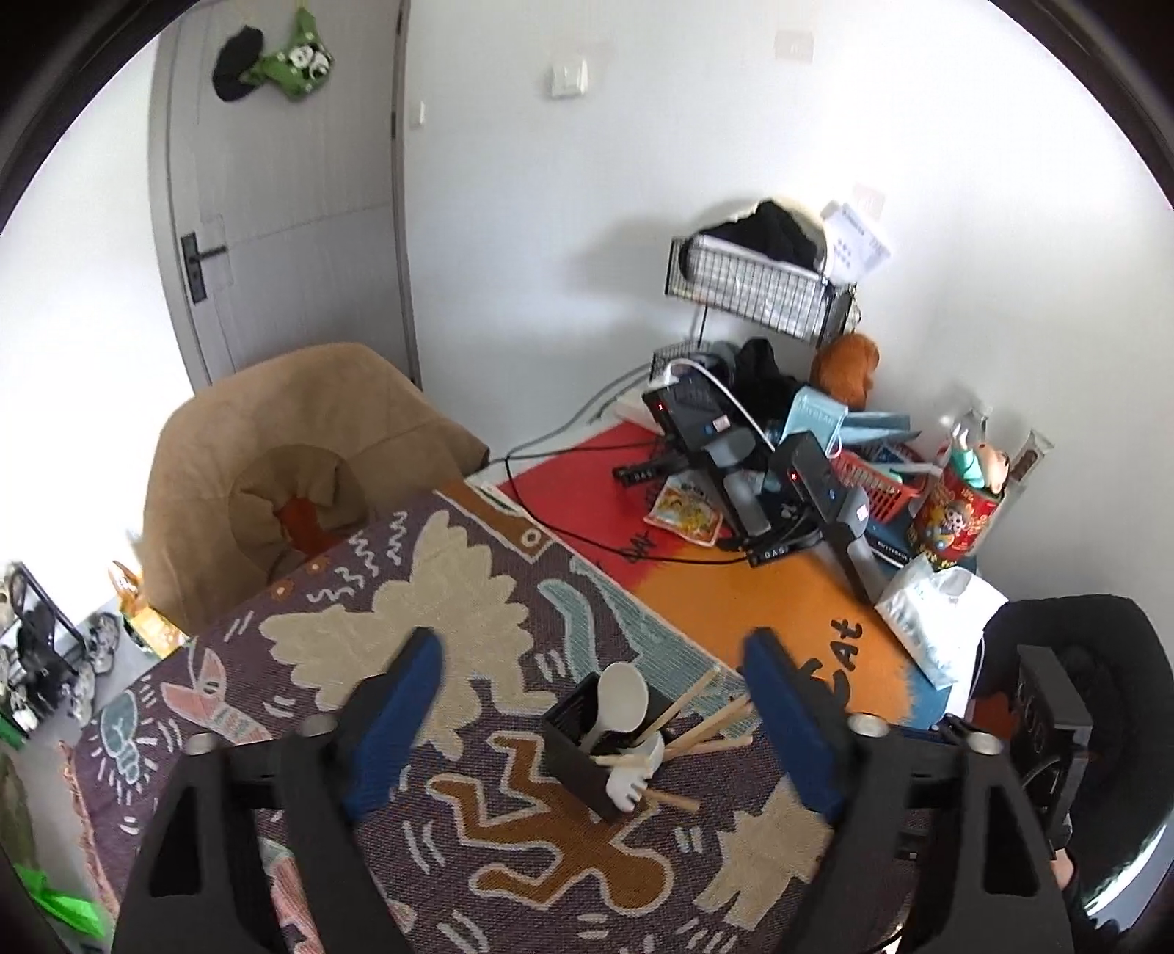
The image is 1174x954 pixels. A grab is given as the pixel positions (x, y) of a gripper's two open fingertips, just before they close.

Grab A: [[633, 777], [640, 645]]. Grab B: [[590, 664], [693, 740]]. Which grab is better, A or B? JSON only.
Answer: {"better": "B", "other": "slips"}

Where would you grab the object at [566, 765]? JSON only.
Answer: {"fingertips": [[578, 677], [690, 744]]}

